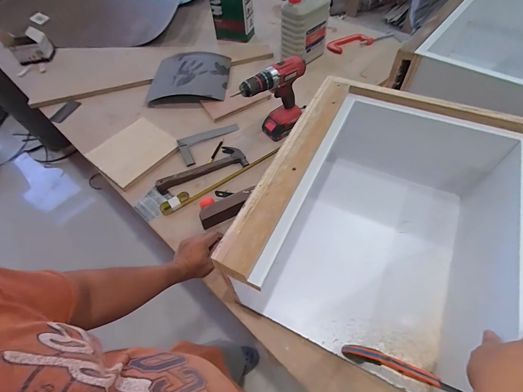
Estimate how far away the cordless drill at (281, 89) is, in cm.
77.8
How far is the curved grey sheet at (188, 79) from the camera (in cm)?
103.9
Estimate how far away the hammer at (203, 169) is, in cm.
79.3
